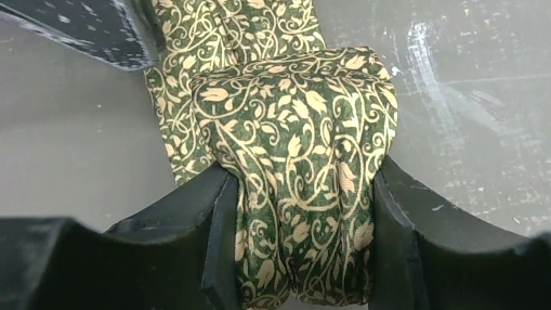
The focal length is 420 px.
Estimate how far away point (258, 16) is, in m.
0.166
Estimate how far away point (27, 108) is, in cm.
18.1
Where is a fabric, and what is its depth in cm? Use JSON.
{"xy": [301, 125], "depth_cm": 10.5}
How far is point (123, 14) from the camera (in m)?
0.124
